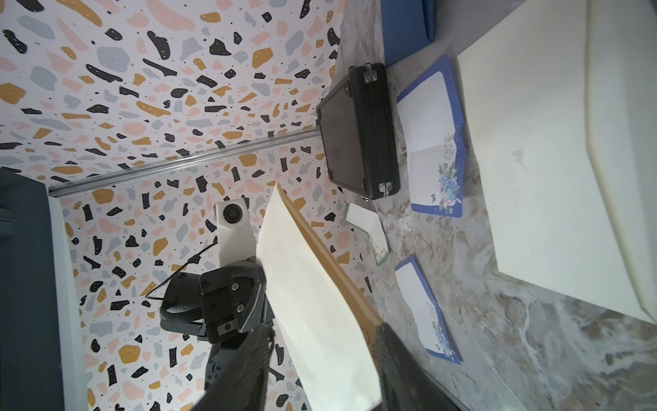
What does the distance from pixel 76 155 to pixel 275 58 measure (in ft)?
2.11

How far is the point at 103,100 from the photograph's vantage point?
0.53m

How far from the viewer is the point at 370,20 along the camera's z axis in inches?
15.02

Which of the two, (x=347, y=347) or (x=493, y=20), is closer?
(x=347, y=347)

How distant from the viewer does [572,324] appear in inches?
7.62

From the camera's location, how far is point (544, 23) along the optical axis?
6.48 inches

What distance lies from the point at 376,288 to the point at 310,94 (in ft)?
1.94

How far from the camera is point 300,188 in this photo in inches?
35.00

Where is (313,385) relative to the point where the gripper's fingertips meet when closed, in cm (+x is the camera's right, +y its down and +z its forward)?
(-0.7, 6.4, 6.1)

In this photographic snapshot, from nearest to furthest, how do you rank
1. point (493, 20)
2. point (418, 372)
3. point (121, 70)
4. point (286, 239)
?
point (418, 372) < point (286, 239) < point (493, 20) < point (121, 70)

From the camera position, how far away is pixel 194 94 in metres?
0.58

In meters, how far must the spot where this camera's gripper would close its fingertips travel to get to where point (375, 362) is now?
0.03

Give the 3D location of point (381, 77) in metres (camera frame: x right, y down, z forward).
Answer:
(0.092, -0.188, 0.367)

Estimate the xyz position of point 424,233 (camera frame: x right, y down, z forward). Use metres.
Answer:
(0.165, 0.046, 0.379)

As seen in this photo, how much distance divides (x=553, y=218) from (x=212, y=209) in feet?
2.90

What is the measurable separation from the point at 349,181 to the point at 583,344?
0.38 meters

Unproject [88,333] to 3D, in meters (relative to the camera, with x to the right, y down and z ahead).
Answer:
(-0.761, 0.390, 0.744)

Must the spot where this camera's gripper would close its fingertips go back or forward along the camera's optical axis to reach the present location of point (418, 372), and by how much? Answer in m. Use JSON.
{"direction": "back", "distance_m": 0.028}

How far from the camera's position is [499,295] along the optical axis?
260mm

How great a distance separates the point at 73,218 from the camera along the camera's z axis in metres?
0.78

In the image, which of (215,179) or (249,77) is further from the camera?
(215,179)

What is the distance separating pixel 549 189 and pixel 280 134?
2.679ft

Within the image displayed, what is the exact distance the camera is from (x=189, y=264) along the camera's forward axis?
80.6 cm

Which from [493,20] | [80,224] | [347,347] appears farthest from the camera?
[80,224]

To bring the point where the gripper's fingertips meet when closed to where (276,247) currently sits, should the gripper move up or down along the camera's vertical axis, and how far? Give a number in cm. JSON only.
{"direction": "up", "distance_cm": 2.0}

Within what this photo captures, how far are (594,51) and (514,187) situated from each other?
10.2 cm

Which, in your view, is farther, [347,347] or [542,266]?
[542,266]
